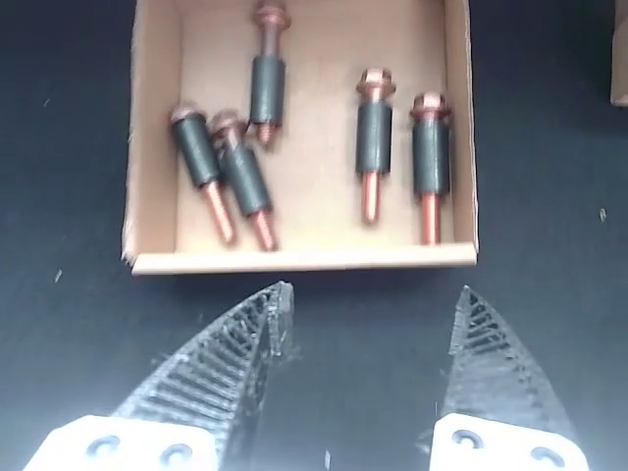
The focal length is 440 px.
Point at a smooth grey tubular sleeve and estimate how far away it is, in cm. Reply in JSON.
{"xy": [430, 132], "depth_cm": 23.1}
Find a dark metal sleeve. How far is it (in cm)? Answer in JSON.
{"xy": [374, 113], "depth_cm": 23.4}
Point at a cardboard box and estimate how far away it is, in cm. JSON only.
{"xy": [194, 46], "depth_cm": 26.2}
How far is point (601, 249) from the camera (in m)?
0.224
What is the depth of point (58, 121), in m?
0.270
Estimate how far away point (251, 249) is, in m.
0.244
